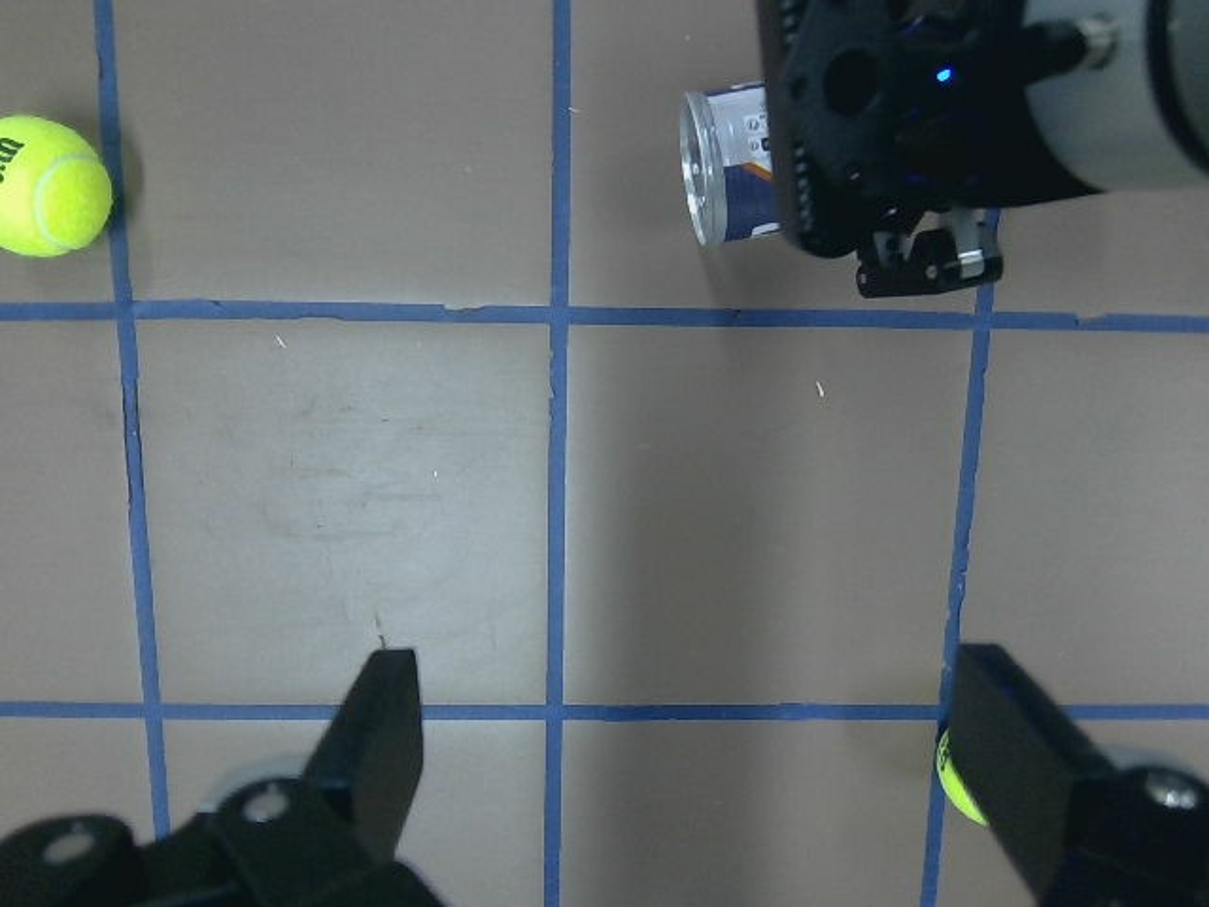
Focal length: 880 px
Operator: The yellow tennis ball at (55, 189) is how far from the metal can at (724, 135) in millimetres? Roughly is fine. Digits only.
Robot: 324
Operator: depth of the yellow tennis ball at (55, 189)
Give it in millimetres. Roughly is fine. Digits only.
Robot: 428
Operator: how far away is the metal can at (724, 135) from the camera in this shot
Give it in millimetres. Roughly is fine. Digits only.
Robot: 409
